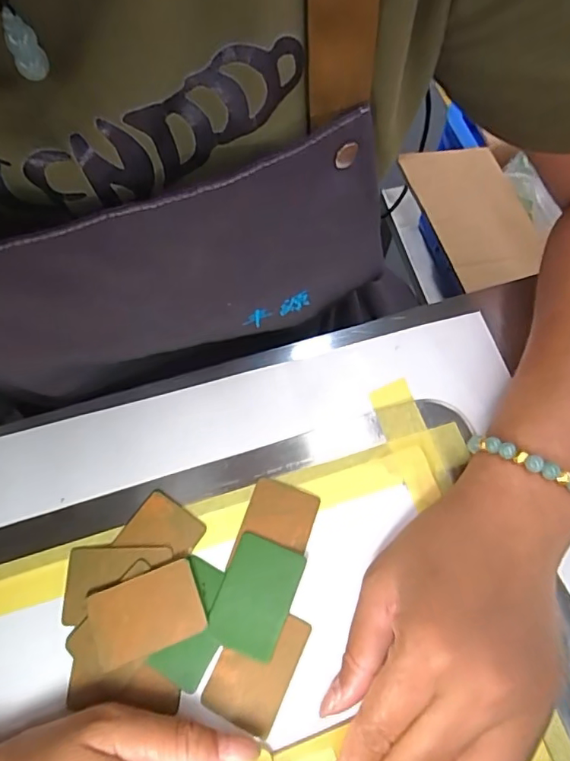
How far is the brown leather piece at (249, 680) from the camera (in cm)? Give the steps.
Edges: (290, 615), (237, 727)
Real size ≈ 5.9 cm
Size in the image = √((290 - 237)² + (727 - 615)²) = 124 px
Focal length ≈ 520 px
Distance = focal length × real size / size in the image = 520 × 5.9 / 124 = 24.7 cm
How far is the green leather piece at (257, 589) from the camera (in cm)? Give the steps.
Edges: (275, 542), (233, 651)
Real size ≈ 5.7 cm
Size in the image = √((275 - 233)² + (651 - 542)²) = 117 px
Distance = focal length × real size / size in the image = 520 × 5.7 / 117 = 25.3 cm
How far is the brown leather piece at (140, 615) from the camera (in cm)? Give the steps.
Edges: (92, 638), (199, 594)
Real size ≈ 5.5 cm
Size in the image = √((199 - 92)² + (638 - 594)²) = 116 px
Distance = focal length × real size / size in the image = 520 × 5.5 / 116 = 24.7 cm
